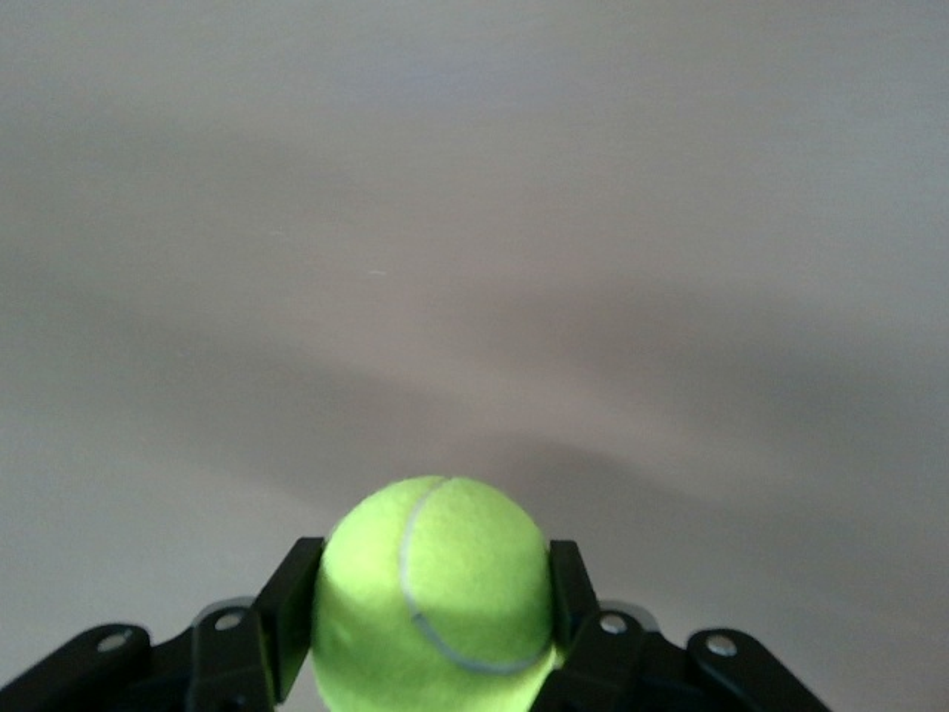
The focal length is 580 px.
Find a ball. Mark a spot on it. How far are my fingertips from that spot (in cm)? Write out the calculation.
Where the fingertips would meet: pixel (440, 567), depth ≈ 16.4 cm
Ball: pixel (433, 594), depth ≈ 12.4 cm
Ahead = object depth − fingertip depth = 12.4 − 16.4 = -4.0 cm
Right of the fingertips ≈ 0.1 cm
Down from the fingertips ≈ -0.9 cm
Total distance = √(ahead² + right² + down²) = √((-4.0)² + 0.1² + (-0.9)²) = 4.1 cm
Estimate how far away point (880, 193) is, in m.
0.17
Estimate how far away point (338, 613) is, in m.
0.13
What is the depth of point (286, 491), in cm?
23.7
